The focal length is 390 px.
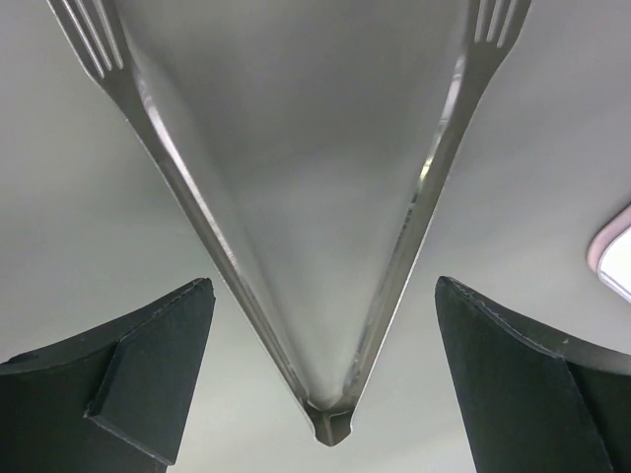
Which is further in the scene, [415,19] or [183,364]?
[415,19]

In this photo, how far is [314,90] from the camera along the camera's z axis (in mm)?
150

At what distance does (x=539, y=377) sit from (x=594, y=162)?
0.147m

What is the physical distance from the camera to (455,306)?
0.408 ft

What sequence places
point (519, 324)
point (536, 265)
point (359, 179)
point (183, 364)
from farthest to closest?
1. point (536, 265)
2. point (359, 179)
3. point (183, 364)
4. point (519, 324)

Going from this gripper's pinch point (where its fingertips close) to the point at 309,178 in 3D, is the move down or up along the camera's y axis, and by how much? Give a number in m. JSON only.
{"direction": "up", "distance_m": 0.044}

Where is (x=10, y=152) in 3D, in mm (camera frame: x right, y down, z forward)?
(-122, -33, 149)

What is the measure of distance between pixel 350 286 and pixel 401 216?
4.6 cm

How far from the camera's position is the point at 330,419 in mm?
249

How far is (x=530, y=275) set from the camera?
210 millimetres

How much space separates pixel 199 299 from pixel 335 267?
7.7 cm

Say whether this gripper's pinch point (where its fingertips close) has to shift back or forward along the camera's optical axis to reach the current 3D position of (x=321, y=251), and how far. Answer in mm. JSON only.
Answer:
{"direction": "forward", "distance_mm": 38}

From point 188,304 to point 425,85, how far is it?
12.2 cm

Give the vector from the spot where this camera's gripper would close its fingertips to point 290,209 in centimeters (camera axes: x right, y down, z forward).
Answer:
(-1.5, -3.2, 2.5)

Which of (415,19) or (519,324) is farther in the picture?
(415,19)

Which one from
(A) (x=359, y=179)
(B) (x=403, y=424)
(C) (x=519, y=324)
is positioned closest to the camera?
(C) (x=519, y=324)

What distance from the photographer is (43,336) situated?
0.642 feet

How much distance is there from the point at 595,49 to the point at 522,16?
0.036 meters

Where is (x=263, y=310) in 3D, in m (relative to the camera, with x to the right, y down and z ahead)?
(-0.030, 0.039, 0.202)

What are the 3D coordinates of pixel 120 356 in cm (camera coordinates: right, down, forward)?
(-4.3, 2.6, 8.3)

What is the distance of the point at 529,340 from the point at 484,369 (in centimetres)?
2.3

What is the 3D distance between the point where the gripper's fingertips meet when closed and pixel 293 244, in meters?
0.040

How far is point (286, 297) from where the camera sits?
19.9cm

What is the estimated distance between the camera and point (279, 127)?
0.155 meters

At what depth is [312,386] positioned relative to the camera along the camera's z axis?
0.236 m

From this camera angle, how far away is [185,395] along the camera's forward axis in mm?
121
